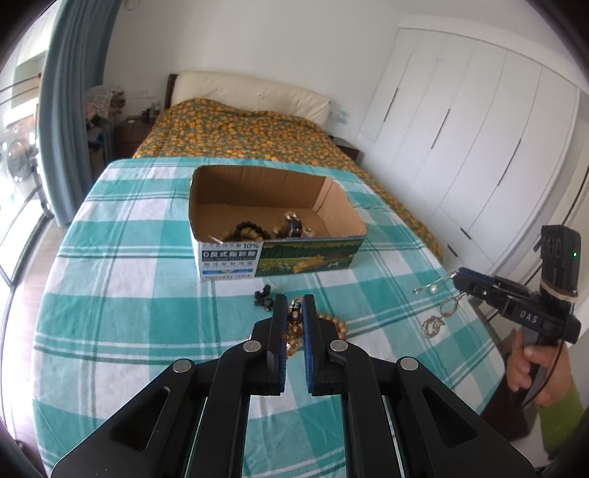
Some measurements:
(1) Depth of the surface at (x=394, y=191) from the viewer in cm?
Solution: 210 centimeters
(2) Nearer to camera: the surface at (x=311, y=139), or the surface at (x=176, y=321)?
Solution: the surface at (x=176, y=321)
(3) Quick one: the surface at (x=304, y=254) or the surface at (x=231, y=112), which is farther out from the camera?
Solution: the surface at (x=231, y=112)
(4) I'm trying to figure out if the surface at (x=316, y=92) or the surface at (x=219, y=172) is closer to the camera. Which?
Solution: the surface at (x=219, y=172)
(5) How far is it from the surface at (x=231, y=112) over to the surface at (x=176, y=321) in cm?
Solution: 187 centimeters
